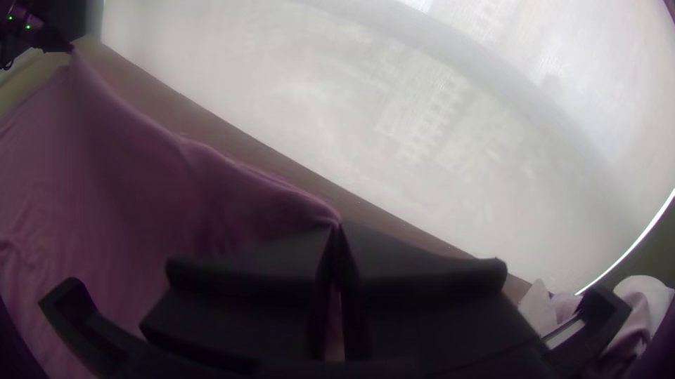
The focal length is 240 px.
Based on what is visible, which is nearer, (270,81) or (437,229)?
(437,229)

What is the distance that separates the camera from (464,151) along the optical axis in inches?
11.84

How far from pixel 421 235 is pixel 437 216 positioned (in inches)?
1.80

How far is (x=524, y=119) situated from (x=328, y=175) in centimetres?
28.5

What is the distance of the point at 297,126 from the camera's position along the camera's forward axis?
11.14 inches

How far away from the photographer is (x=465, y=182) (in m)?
0.30

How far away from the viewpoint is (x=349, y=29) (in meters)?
0.29

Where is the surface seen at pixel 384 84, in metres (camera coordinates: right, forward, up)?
(0.062, 0.305, 0.101)

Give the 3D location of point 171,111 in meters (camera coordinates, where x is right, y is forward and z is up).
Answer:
(-0.192, 0.226, 0.057)

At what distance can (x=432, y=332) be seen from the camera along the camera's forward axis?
3.1 cm

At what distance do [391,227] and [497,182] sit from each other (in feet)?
0.66

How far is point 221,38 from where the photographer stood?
0.34 m

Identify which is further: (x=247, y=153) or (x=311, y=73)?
(x=311, y=73)

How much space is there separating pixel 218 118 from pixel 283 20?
18.4 centimetres

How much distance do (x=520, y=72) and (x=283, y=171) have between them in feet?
1.11

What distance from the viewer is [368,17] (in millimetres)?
287

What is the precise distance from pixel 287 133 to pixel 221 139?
2.99 inches

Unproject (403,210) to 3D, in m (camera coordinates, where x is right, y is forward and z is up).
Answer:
(0.067, 0.238, -0.052)

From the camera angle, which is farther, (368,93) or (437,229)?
(368,93)

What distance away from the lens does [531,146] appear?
0.880 feet

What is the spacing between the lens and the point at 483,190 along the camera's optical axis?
29.7 cm
